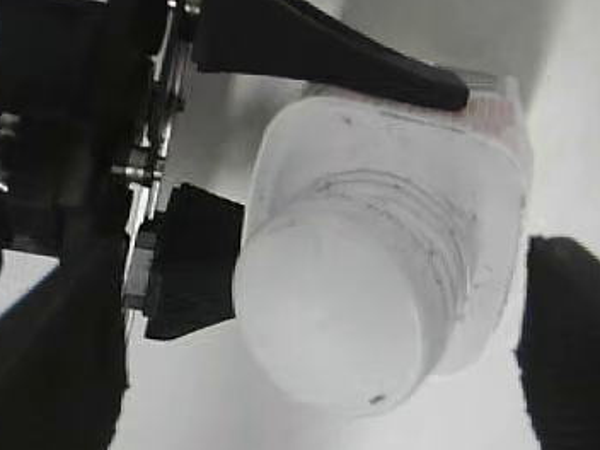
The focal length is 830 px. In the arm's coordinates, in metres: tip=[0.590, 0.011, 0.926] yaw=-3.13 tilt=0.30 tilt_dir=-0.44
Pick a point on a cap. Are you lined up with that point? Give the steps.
Cap: at (340, 302)
Spot straight below the gripper: (362, 230)
Offset right in the image ≈ -0.003 m
Offset up in the image ≈ -0.013 m
Image right, in the arm's axes = (cos(yaw), sin(yaw)) = (cos(-3.13), sin(-3.13)) = (-1.000, -0.012)
Image up, in the arm's axes = (-sin(yaw), cos(yaw)) = (0.012, -1.000)
Move = offset right * image right + offset up * image up = -0.003 * (-1.000, -0.012) + (-0.013) * (0.012, -1.000) = (0.003, 0.013) m
New position = tip + move = (0.590, 0.011) + (0.003, 0.013) = (0.593, 0.024) m
Distance to move = sqrt(0.003^2 + 0.013^2) = 0.013 m
Lined up (within 0.02 m)? 0.013 < 0.02, so yes
